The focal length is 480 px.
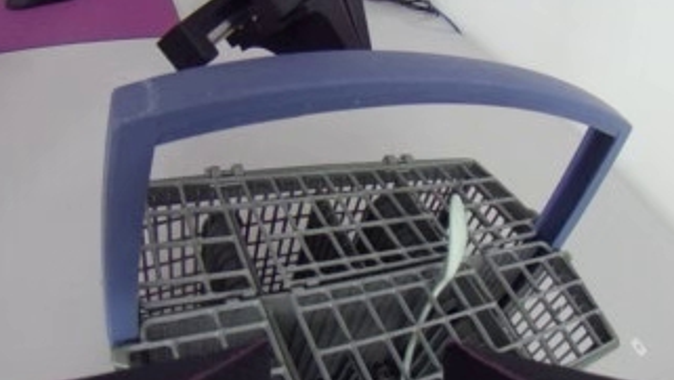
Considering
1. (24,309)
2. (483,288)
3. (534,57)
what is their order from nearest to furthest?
(483,288)
(24,309)
(534,57)

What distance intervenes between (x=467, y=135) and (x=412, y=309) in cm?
42.4

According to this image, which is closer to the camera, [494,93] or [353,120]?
[494,93]

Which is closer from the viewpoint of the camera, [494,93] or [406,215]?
[494,93]

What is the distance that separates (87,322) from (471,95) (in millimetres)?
265

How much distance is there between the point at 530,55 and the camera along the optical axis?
2.603 feet

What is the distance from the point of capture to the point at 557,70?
2.447 feet

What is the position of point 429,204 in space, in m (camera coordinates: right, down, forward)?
(0.049, 0.008, 0.253)

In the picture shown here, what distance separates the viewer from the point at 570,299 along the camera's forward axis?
0.717 feet

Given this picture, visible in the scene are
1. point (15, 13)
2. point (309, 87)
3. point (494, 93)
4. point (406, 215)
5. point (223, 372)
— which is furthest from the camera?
point (15, 13)

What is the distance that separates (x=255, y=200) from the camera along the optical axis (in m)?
0.219

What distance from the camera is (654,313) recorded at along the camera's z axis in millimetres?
411

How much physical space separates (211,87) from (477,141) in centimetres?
51.4

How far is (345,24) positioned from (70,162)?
0.921ft

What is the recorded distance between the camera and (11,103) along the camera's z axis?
0.415 meters

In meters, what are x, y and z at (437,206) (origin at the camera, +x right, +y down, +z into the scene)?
(0.055, 0.009, 0.256)

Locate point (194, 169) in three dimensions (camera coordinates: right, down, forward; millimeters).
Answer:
(-125, -19, 406)

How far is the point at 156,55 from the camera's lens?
54.9 cm

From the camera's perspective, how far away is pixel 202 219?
0.697 ft

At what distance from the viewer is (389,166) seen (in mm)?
263

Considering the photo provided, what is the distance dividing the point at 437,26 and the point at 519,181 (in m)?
0.509

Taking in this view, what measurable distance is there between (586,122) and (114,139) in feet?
0.540

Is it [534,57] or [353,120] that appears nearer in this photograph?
[353,120]
